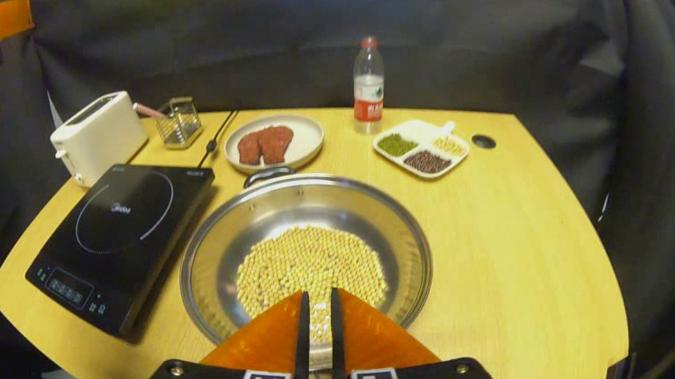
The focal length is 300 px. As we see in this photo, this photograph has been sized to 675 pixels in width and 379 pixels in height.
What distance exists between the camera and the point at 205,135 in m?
0.65

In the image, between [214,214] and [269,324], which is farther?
[214,214]

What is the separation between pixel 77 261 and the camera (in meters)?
0.28

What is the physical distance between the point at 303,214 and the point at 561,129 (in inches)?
29.15

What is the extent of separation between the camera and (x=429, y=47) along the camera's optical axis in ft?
1.88

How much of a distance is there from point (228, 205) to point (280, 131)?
0.30 meters

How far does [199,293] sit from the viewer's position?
26.5cm

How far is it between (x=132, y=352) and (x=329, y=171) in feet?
1.51

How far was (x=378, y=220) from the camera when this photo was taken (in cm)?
37.0

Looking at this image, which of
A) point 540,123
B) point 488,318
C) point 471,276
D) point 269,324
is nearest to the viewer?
point 269,324

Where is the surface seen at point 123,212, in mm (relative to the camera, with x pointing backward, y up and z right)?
(-358, -46, -326)

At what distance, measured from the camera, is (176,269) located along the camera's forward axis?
0.35 metres

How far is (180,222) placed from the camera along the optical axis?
36.0 cm

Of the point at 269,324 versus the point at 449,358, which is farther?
the point at 449,358

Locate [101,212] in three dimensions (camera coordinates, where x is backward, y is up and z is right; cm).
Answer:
(-35.6, -4.9, -38.1)

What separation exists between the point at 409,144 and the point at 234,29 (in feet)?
1.69

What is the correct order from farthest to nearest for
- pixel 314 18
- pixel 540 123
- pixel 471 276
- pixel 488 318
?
1. pixel 540 123
2. pixel 314 18
3. pixel 471 276
4. pixel 488 318

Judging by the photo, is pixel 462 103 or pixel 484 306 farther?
pixel 462 103

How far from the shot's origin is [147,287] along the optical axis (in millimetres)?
281

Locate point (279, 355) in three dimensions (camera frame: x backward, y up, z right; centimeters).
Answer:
(-8.6, -6.7, -1.9)

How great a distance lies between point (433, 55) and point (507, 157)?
0.31m

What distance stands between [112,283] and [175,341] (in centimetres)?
11.5

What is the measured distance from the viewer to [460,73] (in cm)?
60.6
